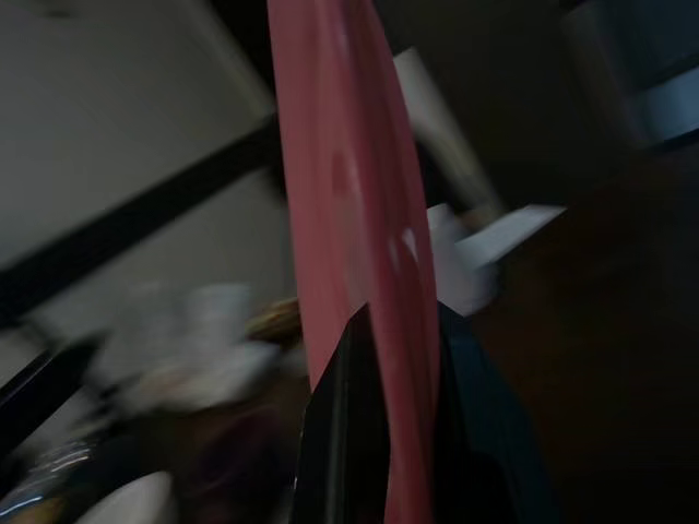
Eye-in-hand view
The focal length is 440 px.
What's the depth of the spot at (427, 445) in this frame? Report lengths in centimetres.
I'd estimate 6.5 centimetres.

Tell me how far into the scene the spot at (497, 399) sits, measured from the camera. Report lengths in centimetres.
6.7 centimetres or so.

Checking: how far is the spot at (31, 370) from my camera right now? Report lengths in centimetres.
Approximately 22.7 centimetres.

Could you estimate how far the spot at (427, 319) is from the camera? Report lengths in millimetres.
The camera is 72 millimetres from the spot at (427, 319).

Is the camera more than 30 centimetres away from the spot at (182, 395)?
yes

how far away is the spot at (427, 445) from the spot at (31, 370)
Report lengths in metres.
Around 0.240 metres, point to point.

